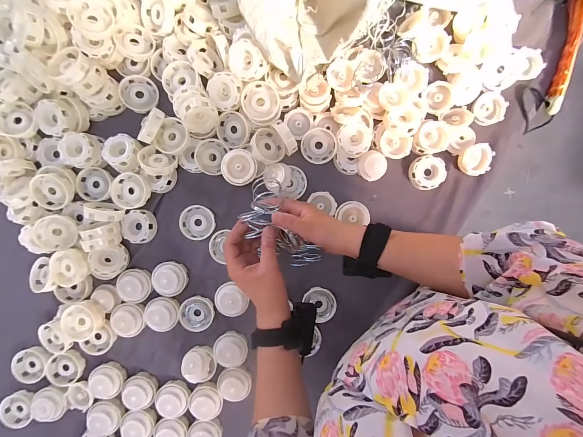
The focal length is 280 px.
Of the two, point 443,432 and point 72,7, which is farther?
point 72,7

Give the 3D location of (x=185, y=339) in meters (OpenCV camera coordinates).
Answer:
(-0.195, 0.223, 0.531)

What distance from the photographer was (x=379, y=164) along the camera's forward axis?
0.489 m

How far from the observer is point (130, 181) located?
1.650 feet

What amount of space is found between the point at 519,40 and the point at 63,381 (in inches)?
39.39

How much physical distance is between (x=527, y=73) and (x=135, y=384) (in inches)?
33.71

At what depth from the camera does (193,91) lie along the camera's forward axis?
0.456 meters

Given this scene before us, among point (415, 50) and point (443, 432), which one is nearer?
point (443, 432)

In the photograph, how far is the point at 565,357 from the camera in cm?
17.5

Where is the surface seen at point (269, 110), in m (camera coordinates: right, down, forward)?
(-0.036, -0.181, 0.473)

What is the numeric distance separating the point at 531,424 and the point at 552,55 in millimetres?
559

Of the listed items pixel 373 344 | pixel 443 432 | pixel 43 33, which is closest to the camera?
pixel 443 432

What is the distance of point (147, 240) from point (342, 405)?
0.411 metres

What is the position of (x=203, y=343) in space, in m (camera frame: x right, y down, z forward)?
(-0.161, 0.229, 0.527)

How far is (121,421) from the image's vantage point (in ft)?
1.709

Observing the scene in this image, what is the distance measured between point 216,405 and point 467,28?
2.544 feet

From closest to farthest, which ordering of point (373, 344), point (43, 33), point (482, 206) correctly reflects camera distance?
point (373, 344)
point (43, 33)
point (482, 206)

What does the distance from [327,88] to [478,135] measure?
0.886 feet

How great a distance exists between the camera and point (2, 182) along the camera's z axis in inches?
19.74

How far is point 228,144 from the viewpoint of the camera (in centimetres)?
51.5

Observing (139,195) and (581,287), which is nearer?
(581,287)

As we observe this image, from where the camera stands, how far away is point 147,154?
0.493m

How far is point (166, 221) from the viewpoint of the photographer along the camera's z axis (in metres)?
0.519
